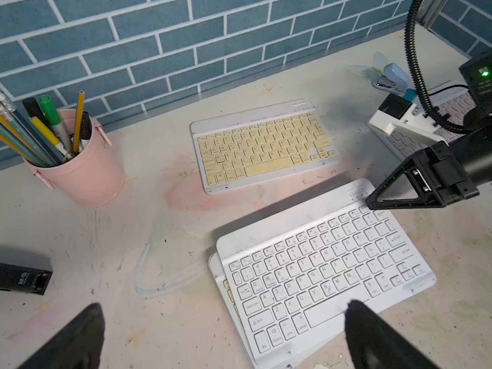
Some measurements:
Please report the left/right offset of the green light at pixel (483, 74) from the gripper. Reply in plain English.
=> The off-center distance of the green light at pixel (483, 74) from the gripper centerline is 25.8 cm right.
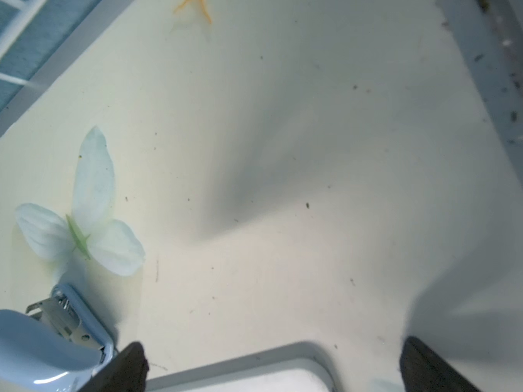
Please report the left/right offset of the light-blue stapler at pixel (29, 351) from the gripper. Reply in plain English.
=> The off-center distance of the light-blue stapler at pixel (29, 351) from the gripper centerline is 11.8 cm left.
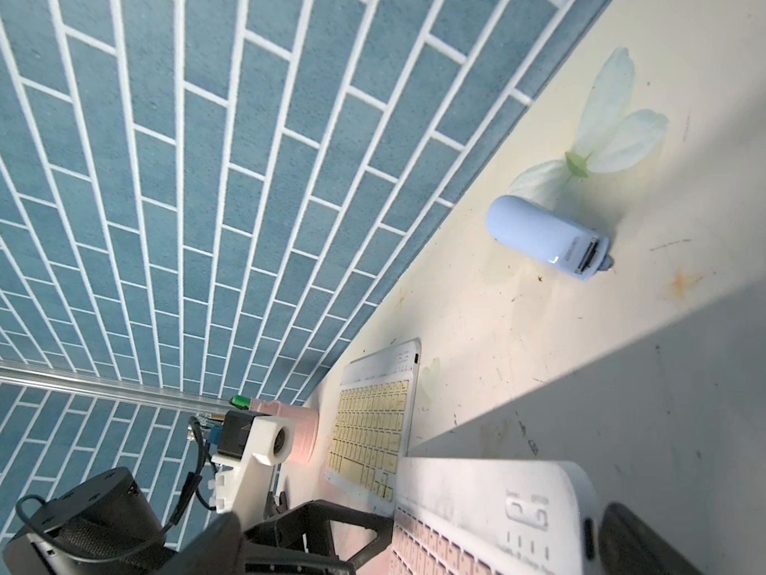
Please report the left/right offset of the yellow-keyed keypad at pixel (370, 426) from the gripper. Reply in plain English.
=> The off-center distance of the yellow-keyed keypad at pixel (370, 426) from the gripper centerline is 4.8 cm left.
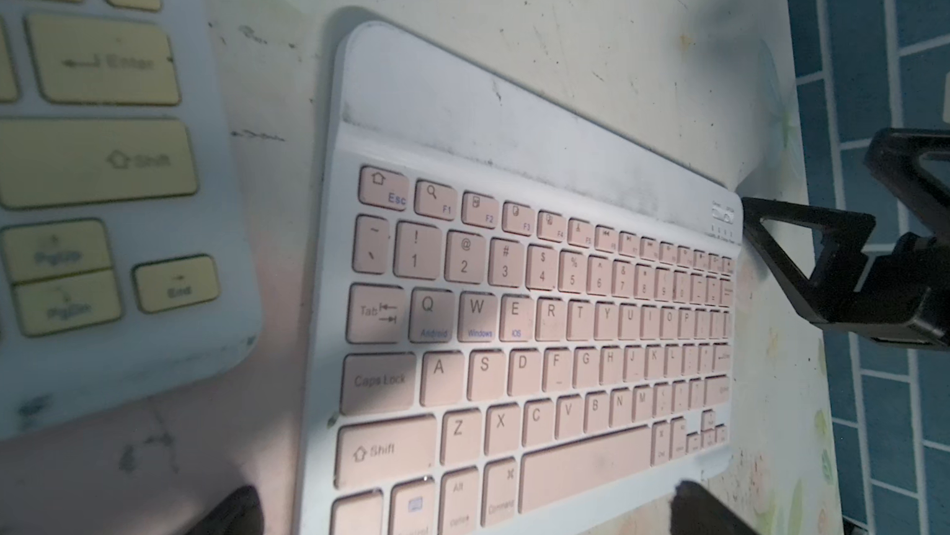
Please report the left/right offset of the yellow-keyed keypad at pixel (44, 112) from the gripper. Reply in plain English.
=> The off-center distance of the yellow-keyed keypad at pixel (44, 112) from the gripper centerline is 7.6 cm left.
